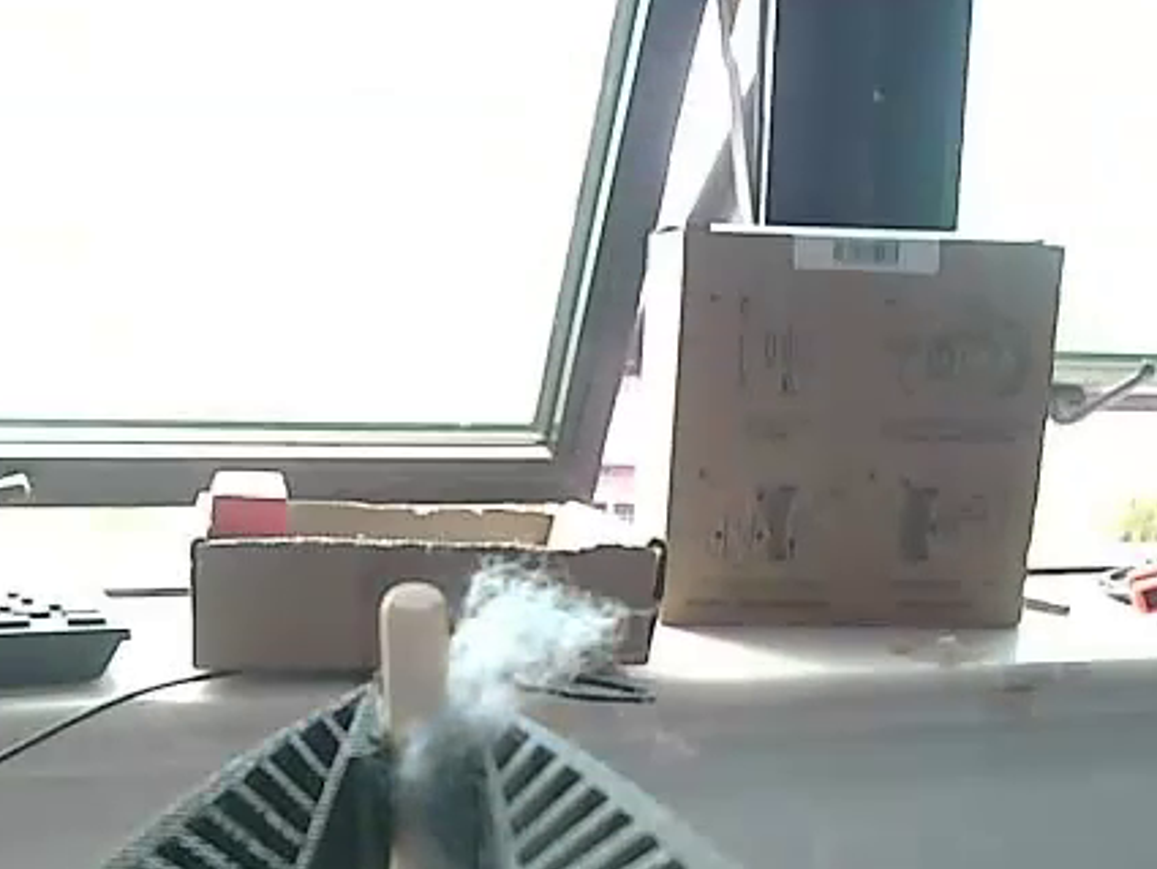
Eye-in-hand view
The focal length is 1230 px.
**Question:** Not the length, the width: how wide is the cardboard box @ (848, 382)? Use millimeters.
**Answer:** 176 millimeters

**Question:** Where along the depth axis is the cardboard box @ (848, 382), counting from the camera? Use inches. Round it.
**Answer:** 22 inches

